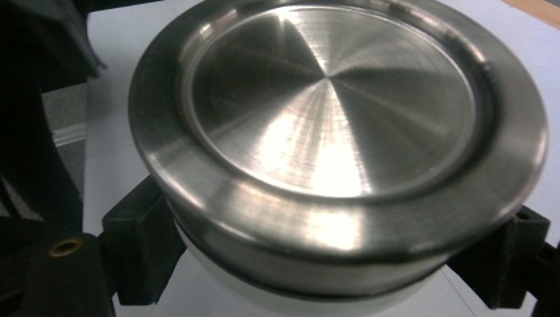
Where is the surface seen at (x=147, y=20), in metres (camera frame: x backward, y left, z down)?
(-0.360, 0.167, -0.174)

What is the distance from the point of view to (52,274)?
5.1 centimetres

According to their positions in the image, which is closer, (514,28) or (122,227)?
(122,227)

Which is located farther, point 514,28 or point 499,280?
point 514,28

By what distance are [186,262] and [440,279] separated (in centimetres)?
15.0

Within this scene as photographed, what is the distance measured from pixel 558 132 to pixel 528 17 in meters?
0.20

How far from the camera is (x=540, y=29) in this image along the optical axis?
0.33 m

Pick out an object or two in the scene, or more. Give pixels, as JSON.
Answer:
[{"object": "jar", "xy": [311, 291]}]

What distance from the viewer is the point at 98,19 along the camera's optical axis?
361 mm

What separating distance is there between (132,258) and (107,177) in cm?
18.1

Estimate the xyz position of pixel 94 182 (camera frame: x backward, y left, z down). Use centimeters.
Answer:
(-21.3, 13.8, 1.9)

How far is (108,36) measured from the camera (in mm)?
337

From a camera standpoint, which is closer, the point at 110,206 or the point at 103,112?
the point at 110,206

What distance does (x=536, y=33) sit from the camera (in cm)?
32.3

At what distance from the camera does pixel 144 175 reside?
0.22m

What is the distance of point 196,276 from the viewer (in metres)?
0.17

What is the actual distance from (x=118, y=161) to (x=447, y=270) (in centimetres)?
24.1

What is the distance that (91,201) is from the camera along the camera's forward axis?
20.3 cm
